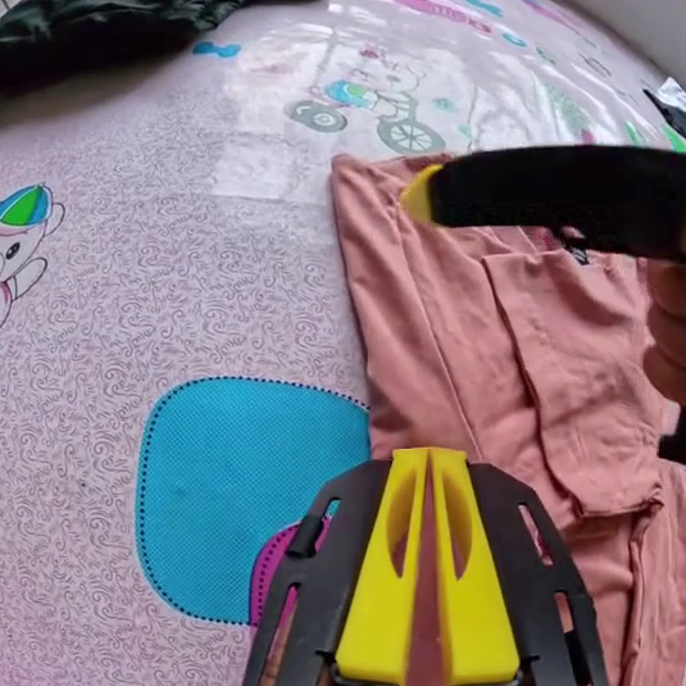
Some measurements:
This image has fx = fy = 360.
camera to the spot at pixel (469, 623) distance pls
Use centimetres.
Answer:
5.2 cm
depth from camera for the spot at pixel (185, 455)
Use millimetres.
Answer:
166 mm
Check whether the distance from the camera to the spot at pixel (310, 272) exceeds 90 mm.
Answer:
yes
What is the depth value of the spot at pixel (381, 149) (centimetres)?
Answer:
27.1 cm
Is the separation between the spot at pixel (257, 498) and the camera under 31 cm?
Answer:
yes
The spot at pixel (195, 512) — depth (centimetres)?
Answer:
15.6 cm
